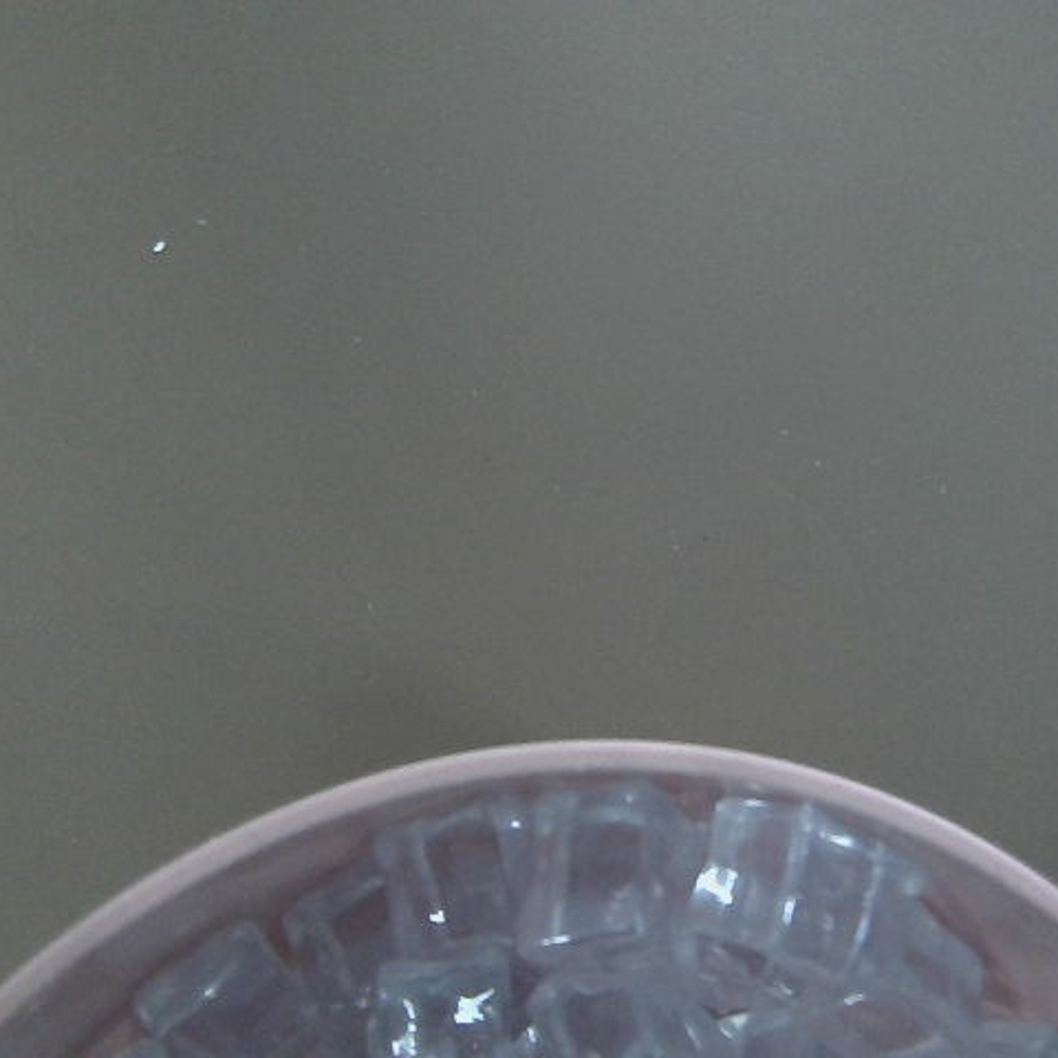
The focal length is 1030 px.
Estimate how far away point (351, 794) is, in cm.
13.4
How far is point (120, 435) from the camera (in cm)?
22.0
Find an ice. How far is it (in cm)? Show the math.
Position in the image: (444, 1008)
Edge pixels: (378, 1002), (508, 1002)
Apparent size = 508 - 378 = 130 px
Real size ≈ 1.8 cm
Depth = focal length · real size / apparent size = 1030 · 1.8 / 130 = 14.3 cm
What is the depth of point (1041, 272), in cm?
24.7
